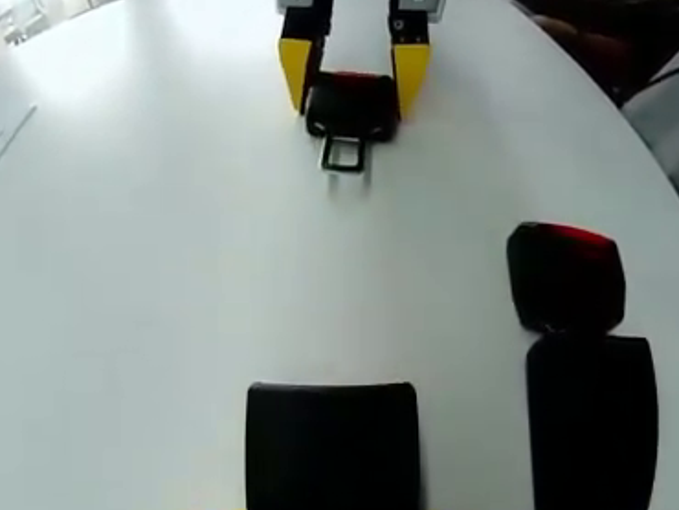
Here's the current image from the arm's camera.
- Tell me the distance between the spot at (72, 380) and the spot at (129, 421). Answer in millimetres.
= 38
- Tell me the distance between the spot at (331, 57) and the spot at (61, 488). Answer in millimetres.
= 326
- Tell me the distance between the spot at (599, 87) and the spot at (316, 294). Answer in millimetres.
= 369
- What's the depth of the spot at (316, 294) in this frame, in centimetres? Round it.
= 16
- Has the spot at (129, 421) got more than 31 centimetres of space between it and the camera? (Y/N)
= N.
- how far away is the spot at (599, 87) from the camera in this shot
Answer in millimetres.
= 308
